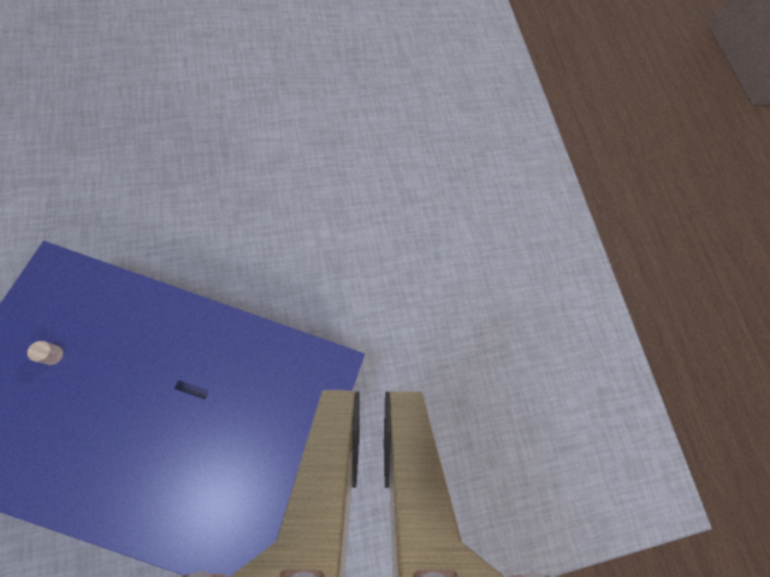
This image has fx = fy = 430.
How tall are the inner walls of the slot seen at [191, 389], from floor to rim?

1cm

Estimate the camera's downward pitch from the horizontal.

70 degrees

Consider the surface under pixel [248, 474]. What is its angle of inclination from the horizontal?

0 degrees

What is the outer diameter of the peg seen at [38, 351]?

1cm

